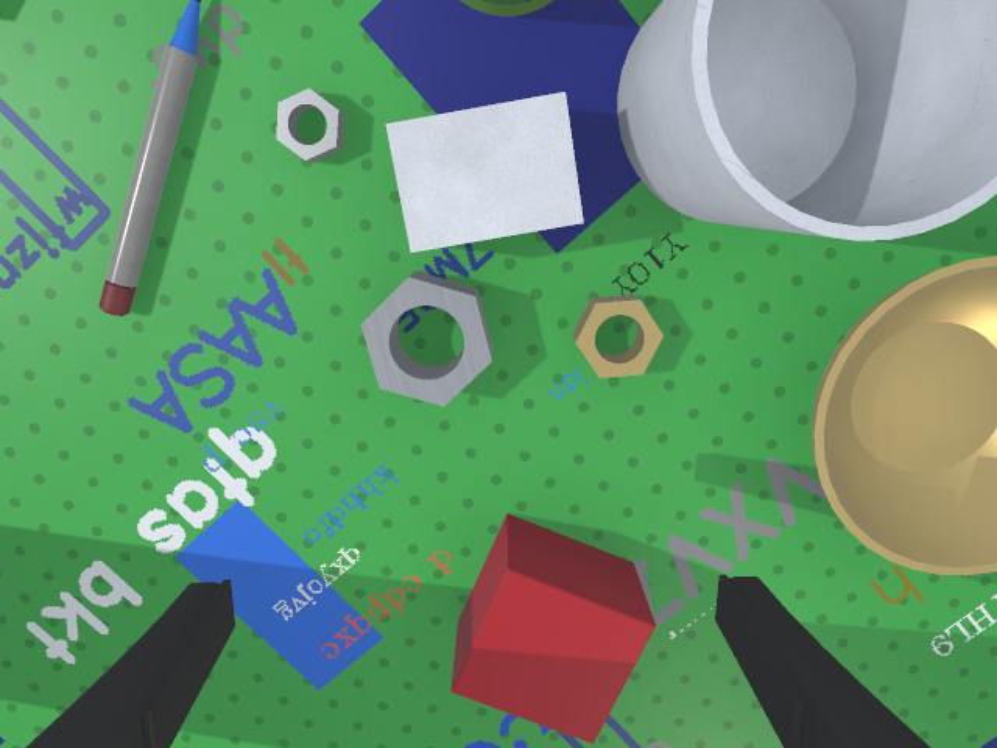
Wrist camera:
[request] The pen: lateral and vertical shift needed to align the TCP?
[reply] Left 105 millimeters; up 83 millimeters.
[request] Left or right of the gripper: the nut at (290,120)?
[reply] Left.
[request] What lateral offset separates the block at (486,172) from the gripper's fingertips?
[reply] Right 3 millimeters.
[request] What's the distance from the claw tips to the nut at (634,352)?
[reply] About 132 millimeters.
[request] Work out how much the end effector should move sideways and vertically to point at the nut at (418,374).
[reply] Left 20 millimeters; up 14 millimeters.
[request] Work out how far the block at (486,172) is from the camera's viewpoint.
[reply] About 208 millimeters.
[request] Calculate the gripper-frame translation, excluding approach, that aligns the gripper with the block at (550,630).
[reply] Right 23 millimeters; down 64 millimeters.
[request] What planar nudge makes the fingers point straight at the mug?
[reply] Right 110 millimeters; up 99 millimeters.
